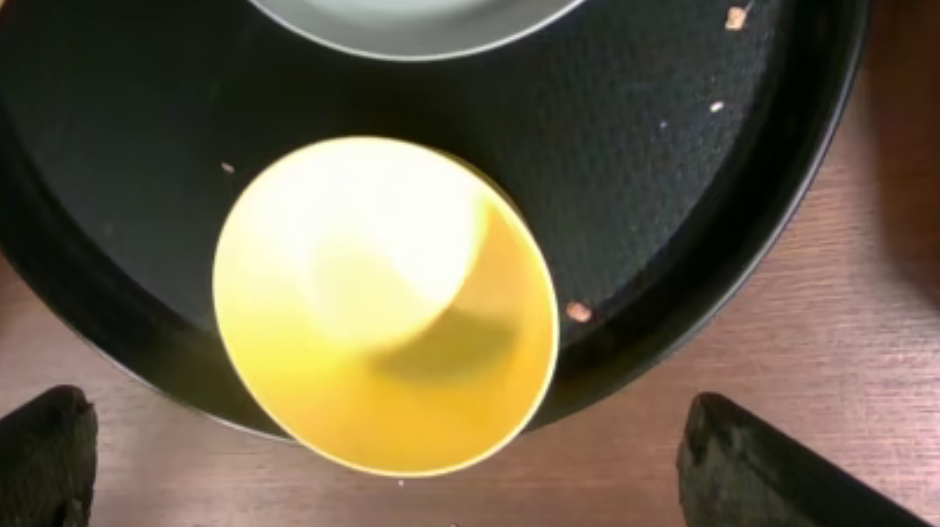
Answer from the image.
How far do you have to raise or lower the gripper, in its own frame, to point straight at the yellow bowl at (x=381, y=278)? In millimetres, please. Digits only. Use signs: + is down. 96
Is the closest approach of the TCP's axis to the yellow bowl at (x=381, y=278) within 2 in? no
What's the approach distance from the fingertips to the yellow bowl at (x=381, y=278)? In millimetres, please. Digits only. 176
